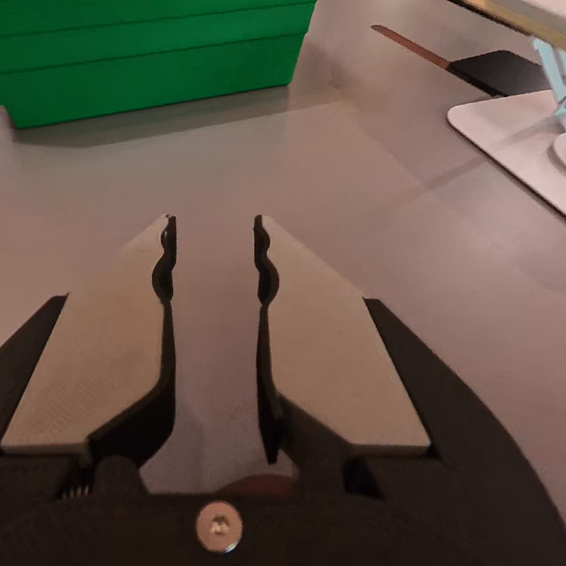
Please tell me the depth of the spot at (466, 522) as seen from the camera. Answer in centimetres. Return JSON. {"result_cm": 6.2}
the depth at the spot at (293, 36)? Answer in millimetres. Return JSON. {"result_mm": 347}
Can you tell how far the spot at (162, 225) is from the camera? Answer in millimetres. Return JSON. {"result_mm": 119}
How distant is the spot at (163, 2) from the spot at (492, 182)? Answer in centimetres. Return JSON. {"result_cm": 29.2}
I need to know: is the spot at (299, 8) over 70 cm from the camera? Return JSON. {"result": false}
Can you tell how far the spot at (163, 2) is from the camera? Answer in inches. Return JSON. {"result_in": 10.5}
